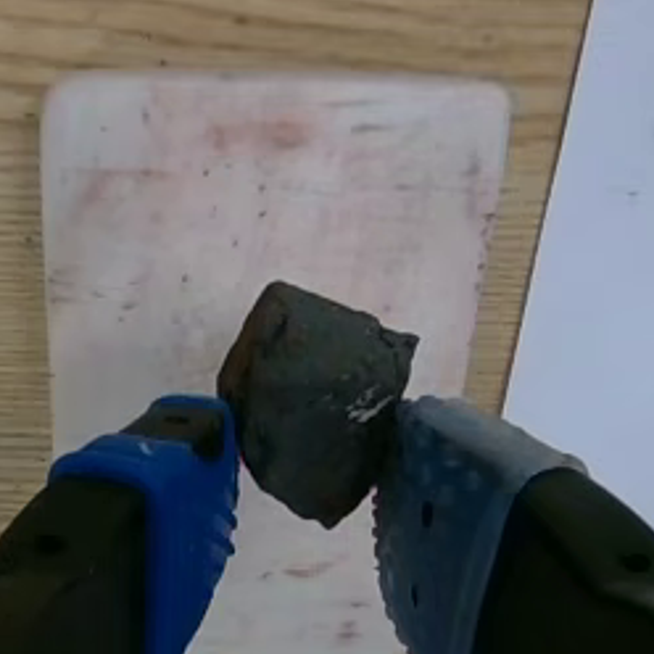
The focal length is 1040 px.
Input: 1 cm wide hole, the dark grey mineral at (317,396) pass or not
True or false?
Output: False.
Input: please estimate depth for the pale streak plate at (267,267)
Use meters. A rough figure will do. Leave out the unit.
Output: 0.14
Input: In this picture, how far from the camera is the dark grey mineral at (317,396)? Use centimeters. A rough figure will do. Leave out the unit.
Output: 13
